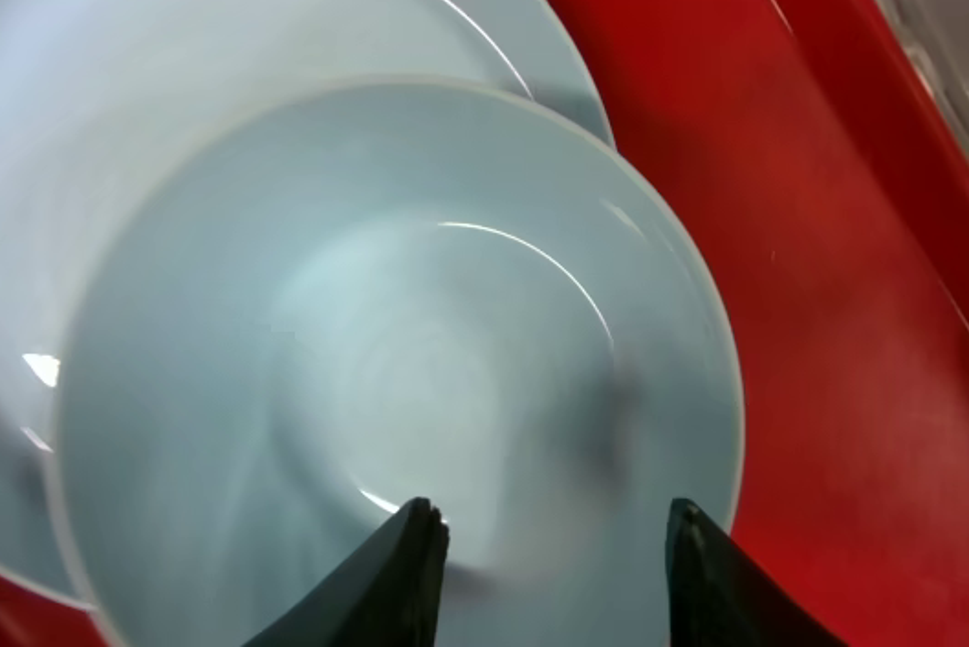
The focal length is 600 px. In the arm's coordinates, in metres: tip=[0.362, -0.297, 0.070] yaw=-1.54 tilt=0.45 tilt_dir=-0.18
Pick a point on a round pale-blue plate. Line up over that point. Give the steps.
Round pale-blue plate: pixel (79, 116)
Spot straight below the gripper: (528, 438)
Gap right in the image ≈ -0.110 m
Gap up in the image ≈ 0.080 m
Image right, in the arm's axes = (cos(yaw), sin(yaw)) = (cos(-1.54), sin(-1.54)) = (0.031, -1.000)
Image up, in the arm's axes = (-sin(yaw), cos(yaw)) = (1.000, 0.031)
Move = gap right × image right + gap up × image up = -0.110 × (0.031, -1.000) + 0.080 × (1.000, 0.031) = (0.077, 0.112) m
Target = tip + move = (0.362, -0.297) + (0.077, 0.112) = (0.439, -0.185) m
Length of the move = √(0.077² + 0.112²) = 0.136 m
Lined up to begin with (within 0.02 m)? 0.136 ≥ 0.02, so no
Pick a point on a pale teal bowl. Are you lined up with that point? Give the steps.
Pale teal bowl: pixel (392, 336)
Spot straight below the gripper: (528, 438)
Gap right in the image ≈ -0.036 m
Gap up in the image ≈ 0.027 m
Image right, in the arm's axes = (cos(yaw), sin(yaw)) = (cos(-1.54), sin(-1.54)) = (0.031, -1.000)
Image up, in the arm's axes = (-sin(yaw), cos(yaw)) = (1.000, 0.031)
Move = gap right × image right + gap up × image up = -0.036 × (0.031, -1.000) + 0.027 × (1.000, 0.031) = (0.026, 0.037) m
Target = tip + move = (0.362, -0.297) + (0.026, 0.037) = (0.388, -0.260) m
Length of the move = √(0.026² + 0.037²) = 0.045 m
Lined up (within 0.02 m)? 0.045 ≥ 0.02, so no
